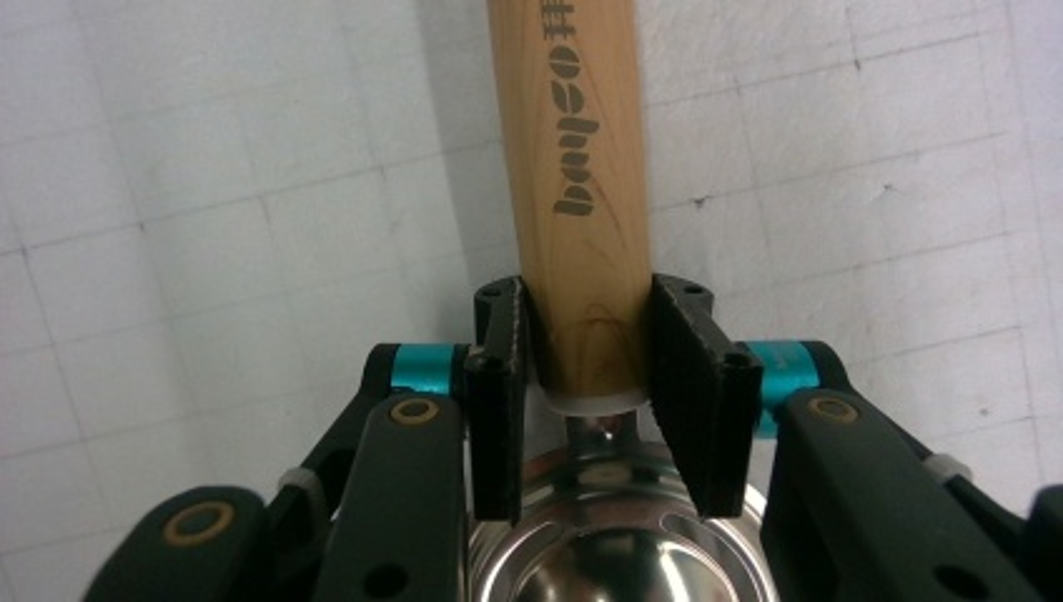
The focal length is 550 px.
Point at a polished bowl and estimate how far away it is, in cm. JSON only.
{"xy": [610, 543], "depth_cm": 8.9}
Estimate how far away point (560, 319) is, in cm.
8.2
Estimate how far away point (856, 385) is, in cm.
11.2
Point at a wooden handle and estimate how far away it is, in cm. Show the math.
Location: (562, 41)
Opposite edges: (515, 209), (642, 199)
Apparent span = √((642 - 515)² + (209 - 199)²) = 127 px
True span ≈ 1.9 cm
Depth = focal length · true span / apparent span = 550 · 1.9 / 127 = 8.2 cm
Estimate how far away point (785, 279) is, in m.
0.110
